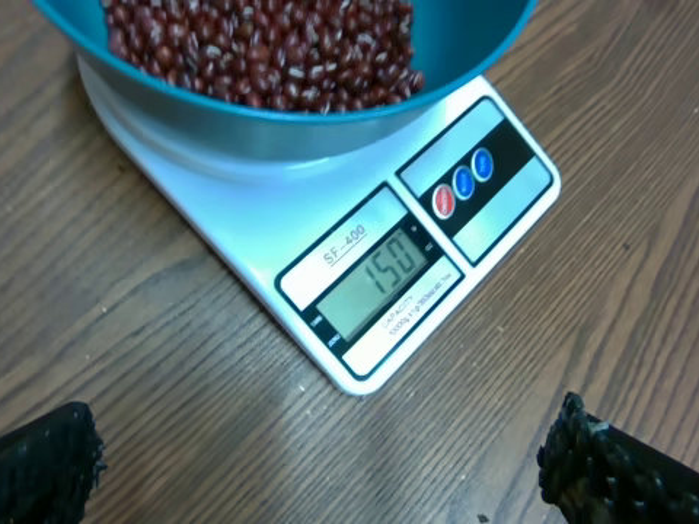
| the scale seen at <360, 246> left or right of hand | right |
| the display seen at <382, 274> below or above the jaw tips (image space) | above |
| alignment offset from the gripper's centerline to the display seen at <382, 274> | 2.2 centimeters to the right, 2.1 centimeters down |
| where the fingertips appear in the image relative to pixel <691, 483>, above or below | above |
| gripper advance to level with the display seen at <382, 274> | 10.9 centimeters |
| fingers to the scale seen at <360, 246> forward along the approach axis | 11.2 centimeters |
